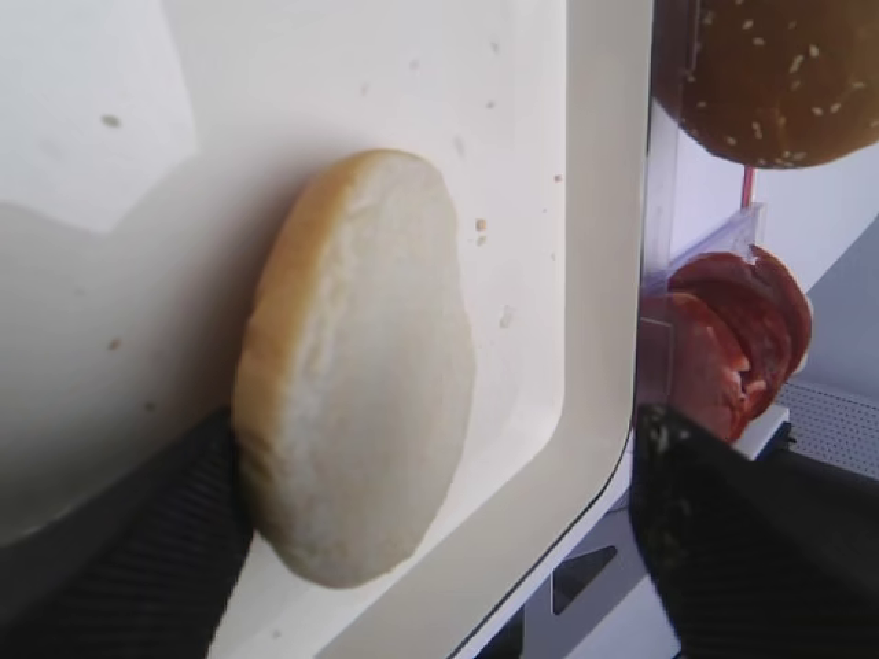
[request] In this image, how far are the gripper's fingertips from the glossy cream tray at pixel <411, 83>?
[A] 5 cm
[B] 9 cm
[reply] [B]
